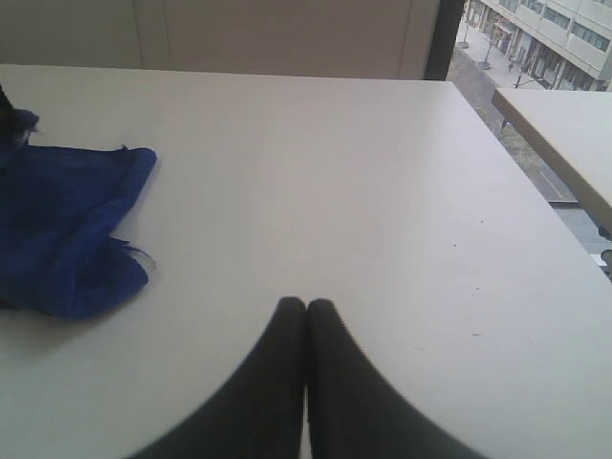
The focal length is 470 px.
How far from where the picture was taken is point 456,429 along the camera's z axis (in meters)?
0.269

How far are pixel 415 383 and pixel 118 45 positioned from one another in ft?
2.658

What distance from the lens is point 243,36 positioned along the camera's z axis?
2.891 ft

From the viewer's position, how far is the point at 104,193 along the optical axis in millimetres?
429

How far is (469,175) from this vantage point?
50.0 centimetres

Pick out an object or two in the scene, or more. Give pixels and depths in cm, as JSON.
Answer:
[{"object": "blue towel", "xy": [67, 229], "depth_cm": 37.6}]

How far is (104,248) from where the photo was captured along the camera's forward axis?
1.194 feet

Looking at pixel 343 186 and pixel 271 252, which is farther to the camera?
pixel 343 186

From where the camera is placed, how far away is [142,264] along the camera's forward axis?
369 millimetres

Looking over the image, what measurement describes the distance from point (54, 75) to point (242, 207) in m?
0.429

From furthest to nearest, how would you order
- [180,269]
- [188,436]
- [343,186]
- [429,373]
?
1. [343,186]
2. [180,269]
3. [429,373]
4. [188,436]

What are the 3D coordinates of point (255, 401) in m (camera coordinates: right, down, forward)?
(-0.008, 0.029, 0.072)

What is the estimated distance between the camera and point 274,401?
0.238ft

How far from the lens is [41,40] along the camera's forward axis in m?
0.839

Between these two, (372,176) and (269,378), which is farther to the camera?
(372,176)

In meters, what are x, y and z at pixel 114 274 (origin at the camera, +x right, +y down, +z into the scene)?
(-0.139, 0.048, 0.345)

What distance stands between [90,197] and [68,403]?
0.197 meters

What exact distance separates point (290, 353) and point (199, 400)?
8.49 inches
